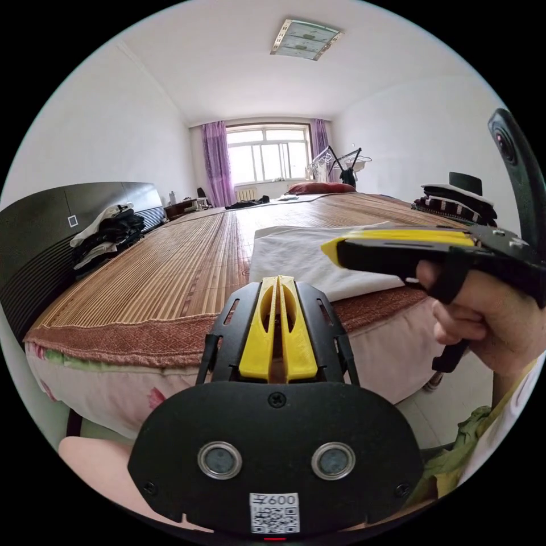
Question: When you look at this photo, can you tell me which of the two, the spot at pixel <153, 184> or the spot at pixel <198, 255>, is positioned farther away from the camera that took it? Answer in JSON.
Answer: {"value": "spot at pixel <153, 184>"}

Question: depth from camera for the spot at pixel <197, 225>
I need it in m. Answer in JSON.
Answer: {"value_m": 0.93}

Question: How far does the spot at pixel <185, 146> sit from the spot at pixel <197, 225>, in m? Answer in JSON.
Answer: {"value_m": 4.53}

Question: What depth does the camera see the spot at pixel <218, 147> at, in m? Answer in JSON.
Answer: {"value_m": 3.75}

Question: Please verify whether the lens is less than 1.8 m from the spot at pixel <185, 146>. Answer in JSON.
Answer: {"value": false}

